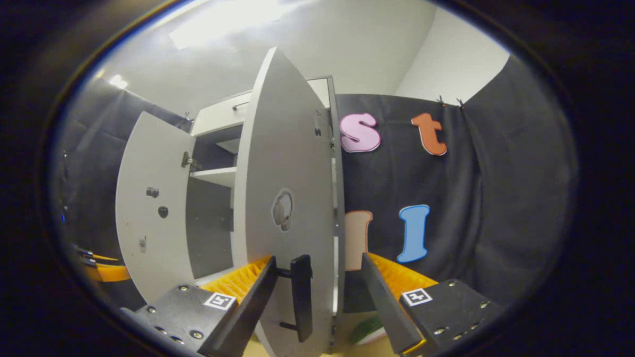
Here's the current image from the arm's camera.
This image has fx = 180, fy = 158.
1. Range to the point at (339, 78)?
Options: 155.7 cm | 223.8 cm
155.7 cm
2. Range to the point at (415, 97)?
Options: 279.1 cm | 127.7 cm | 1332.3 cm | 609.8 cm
127.7 cm
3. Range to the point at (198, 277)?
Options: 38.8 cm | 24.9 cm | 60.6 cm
38.8 cm
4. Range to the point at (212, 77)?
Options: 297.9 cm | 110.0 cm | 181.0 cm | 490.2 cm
110.0 cm
